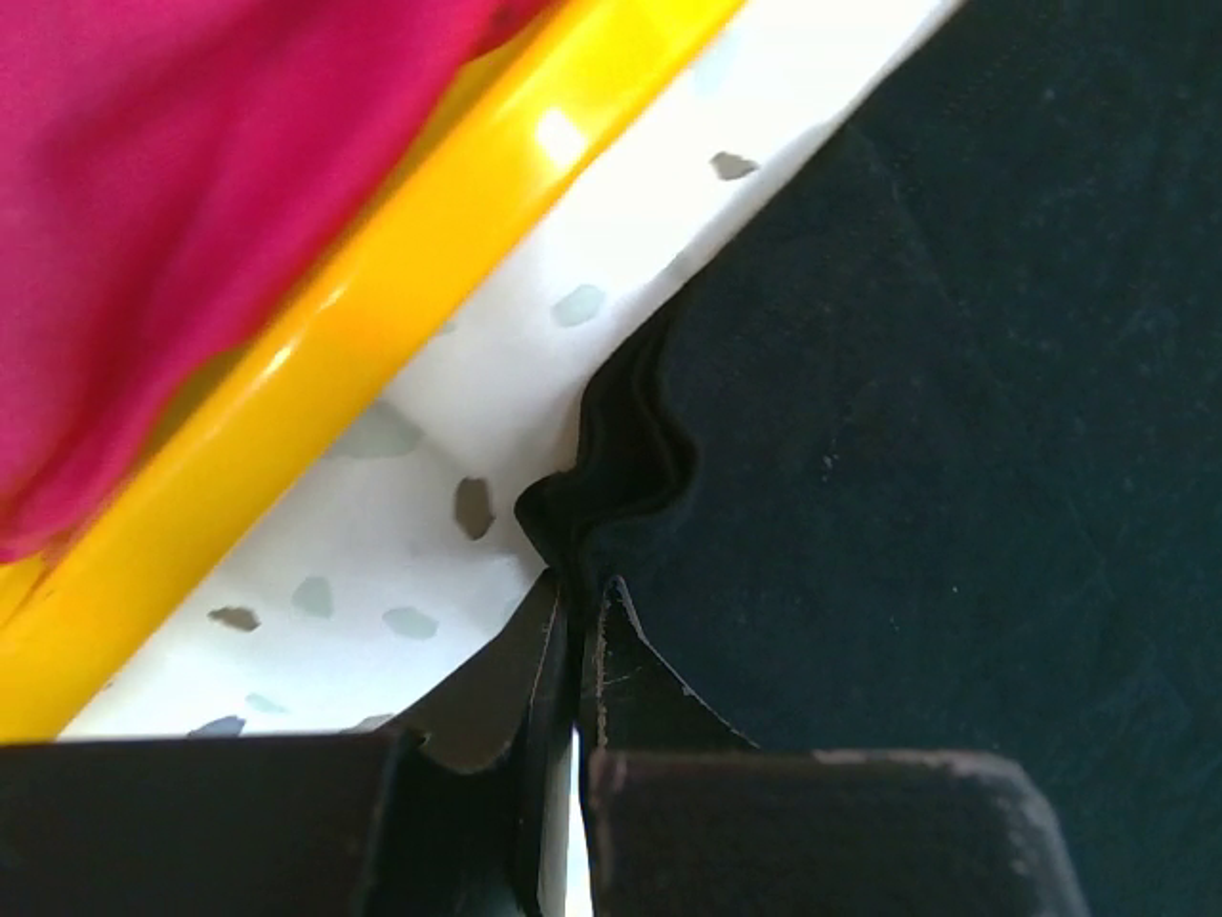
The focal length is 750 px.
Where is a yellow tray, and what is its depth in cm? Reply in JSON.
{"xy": [537, 106], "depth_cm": 7.2}
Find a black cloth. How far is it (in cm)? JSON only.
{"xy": [913, 514], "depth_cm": 17.9}
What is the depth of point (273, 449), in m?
0.077
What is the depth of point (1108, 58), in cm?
15.3
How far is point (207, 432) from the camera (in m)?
0.074
